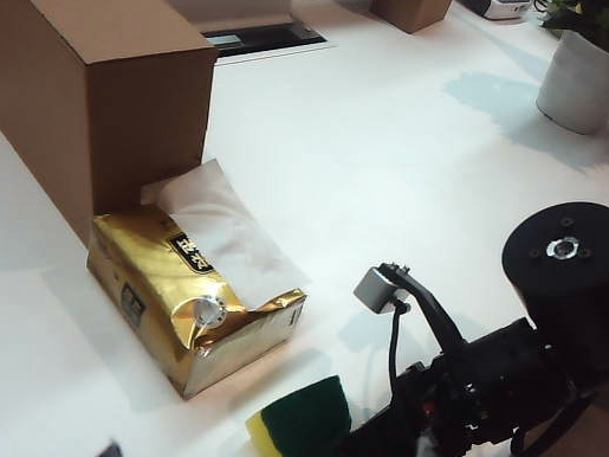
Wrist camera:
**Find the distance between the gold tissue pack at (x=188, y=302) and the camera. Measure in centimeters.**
35.4 cm

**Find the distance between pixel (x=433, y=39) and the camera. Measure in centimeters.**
101.2 cm

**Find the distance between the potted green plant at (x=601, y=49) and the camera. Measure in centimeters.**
78.2 cm

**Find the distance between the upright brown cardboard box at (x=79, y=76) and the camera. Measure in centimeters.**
32.7 cm

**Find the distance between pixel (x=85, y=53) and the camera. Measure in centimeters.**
32.2 cm

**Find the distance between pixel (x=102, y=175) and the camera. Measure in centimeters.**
37.8 cm

